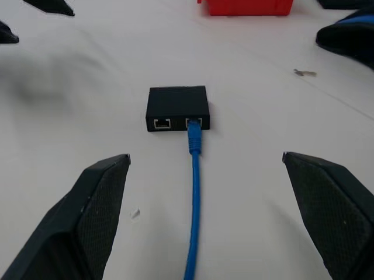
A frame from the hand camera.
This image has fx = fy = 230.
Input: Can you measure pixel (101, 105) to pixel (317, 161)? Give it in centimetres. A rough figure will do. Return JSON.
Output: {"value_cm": 20}
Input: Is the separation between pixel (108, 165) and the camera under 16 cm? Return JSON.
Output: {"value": true}
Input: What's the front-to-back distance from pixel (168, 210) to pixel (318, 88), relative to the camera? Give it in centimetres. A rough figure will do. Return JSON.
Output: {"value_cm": 10}
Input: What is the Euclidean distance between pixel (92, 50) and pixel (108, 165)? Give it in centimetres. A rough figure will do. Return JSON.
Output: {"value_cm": 29}
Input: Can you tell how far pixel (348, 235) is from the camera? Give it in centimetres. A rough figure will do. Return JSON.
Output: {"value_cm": 6}
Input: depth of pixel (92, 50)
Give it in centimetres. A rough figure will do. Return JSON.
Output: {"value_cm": 32}
